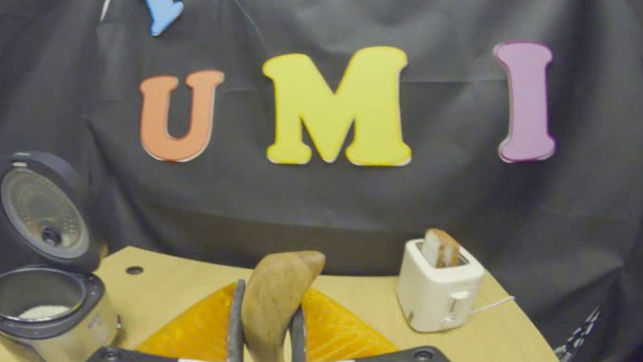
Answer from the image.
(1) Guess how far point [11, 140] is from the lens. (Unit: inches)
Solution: 24.2 inches
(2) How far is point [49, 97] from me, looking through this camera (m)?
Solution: 0.716 metres
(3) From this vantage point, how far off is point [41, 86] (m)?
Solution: 0.670 metres
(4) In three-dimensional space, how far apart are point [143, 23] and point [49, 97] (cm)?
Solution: 47.0 centimetres
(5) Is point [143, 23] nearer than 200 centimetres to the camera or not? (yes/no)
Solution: yes
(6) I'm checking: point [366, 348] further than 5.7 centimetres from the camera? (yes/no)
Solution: yes
